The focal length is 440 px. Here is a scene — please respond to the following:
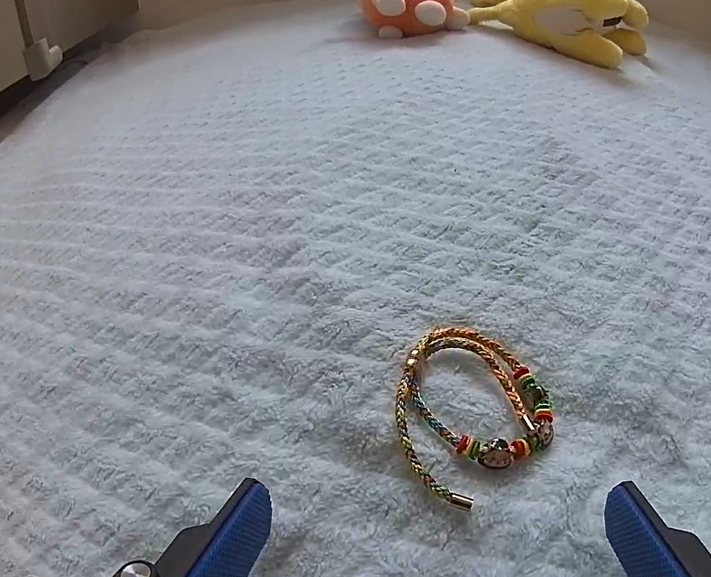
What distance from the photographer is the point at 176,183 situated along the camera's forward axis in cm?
25.5

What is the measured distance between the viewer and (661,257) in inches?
7.24

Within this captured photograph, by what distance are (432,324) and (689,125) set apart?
1.190 ft

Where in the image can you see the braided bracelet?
(472,410)

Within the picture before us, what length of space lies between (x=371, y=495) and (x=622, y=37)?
67.9cm

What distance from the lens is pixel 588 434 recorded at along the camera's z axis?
125 millimetres

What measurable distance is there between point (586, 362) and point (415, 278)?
76 mm

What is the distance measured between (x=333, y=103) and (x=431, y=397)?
25.1 cm

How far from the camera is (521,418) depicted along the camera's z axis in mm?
130

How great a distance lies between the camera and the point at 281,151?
0.265 meters

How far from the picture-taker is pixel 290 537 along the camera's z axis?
114 millimetres

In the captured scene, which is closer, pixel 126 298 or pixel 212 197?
pixel 126 298

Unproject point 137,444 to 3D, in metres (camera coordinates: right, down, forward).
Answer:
(-0.081, 0.051, 0.139)

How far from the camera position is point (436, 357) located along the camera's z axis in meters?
0.151

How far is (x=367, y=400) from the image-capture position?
14.1cm

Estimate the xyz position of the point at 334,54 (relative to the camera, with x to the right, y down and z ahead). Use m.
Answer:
(-0.032, -0.246, 0.418)

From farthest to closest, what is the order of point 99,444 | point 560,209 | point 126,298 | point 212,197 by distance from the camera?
point 212,197, point 560,209, point 126,298, point 99,444

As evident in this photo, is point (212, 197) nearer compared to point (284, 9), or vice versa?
point (212, 197)

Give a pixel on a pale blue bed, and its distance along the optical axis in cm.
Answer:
(222, 240), 20.9 cm
